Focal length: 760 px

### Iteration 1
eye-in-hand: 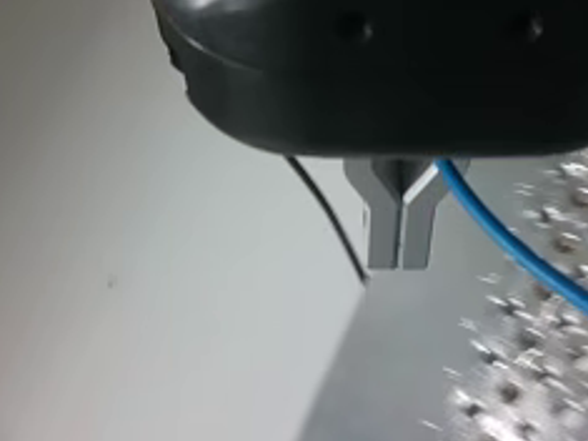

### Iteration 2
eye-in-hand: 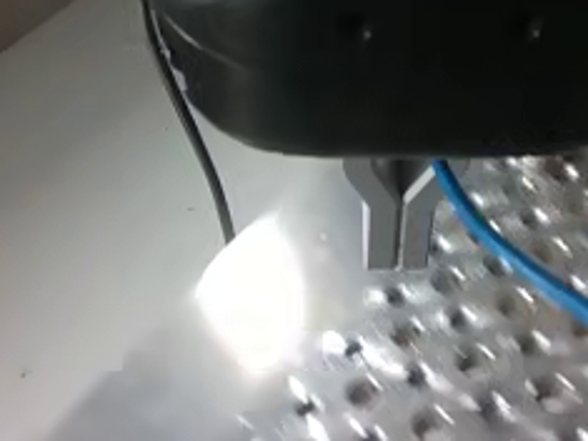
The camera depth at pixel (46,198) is 1.67 meters.
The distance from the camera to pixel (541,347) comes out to 0.18 meters.
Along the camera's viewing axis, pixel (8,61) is 2.33 meters out.
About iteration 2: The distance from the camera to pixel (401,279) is 0.21 meters.
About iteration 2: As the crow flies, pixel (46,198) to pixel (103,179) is 0.13 meters.
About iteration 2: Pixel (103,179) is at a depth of 1.66 meters.
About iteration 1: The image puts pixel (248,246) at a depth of 1.29 meters.
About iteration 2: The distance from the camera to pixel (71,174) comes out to 1.71 meters.
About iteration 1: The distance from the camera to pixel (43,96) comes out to 1.81 meters.
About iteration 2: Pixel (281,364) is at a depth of 0.20 meters.
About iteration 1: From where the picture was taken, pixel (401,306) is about 0.30 meters away.
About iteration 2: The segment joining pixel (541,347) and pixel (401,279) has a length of 0.04 meters.
